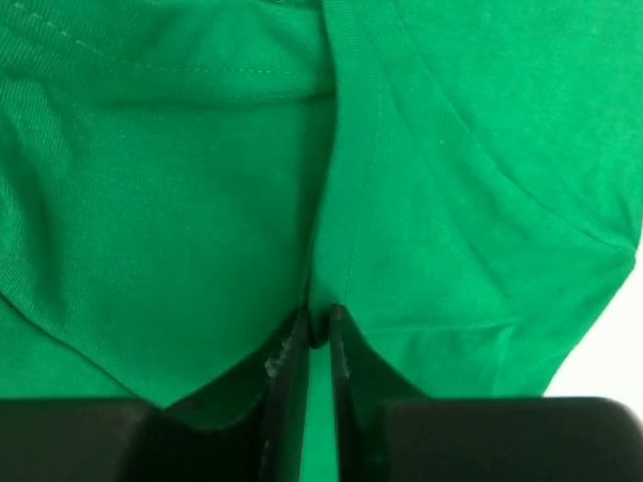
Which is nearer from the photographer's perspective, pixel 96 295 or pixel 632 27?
pixel 96 295

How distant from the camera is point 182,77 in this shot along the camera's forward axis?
0.363 ft

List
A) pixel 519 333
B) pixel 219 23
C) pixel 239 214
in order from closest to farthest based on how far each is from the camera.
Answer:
pixel 219 23 < pixel 239 214 < pixel 519 333

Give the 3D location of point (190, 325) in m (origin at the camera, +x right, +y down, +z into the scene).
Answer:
(-0.039, 0.025, 0.140)

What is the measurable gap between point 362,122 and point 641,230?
0.14m

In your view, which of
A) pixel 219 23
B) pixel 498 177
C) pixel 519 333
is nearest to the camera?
pixel 219 23

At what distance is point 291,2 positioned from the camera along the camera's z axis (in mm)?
116

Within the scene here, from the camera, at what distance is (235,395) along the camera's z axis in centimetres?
8.0

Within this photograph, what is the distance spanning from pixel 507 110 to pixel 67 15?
0.12 metres

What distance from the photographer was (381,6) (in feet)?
0.40

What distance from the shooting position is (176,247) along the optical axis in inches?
5.12

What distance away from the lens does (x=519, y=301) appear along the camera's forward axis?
17.7 centimetres

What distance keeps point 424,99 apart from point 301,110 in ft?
0.12

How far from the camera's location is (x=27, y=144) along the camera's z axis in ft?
0.34

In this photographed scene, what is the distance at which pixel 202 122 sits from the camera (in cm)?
12.0

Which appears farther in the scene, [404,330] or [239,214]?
[404,330]

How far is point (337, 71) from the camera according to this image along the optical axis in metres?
0.12

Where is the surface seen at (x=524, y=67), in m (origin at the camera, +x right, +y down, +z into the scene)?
(0.063, -0.054, 0.144)

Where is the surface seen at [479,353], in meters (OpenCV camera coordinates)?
(0.061, 0.043, 0.176)

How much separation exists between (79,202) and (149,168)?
0.74 inches

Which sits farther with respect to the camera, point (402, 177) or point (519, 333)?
point (519, 333)

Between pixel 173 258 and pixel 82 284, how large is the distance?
24mm

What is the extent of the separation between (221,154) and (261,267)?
0.116ft
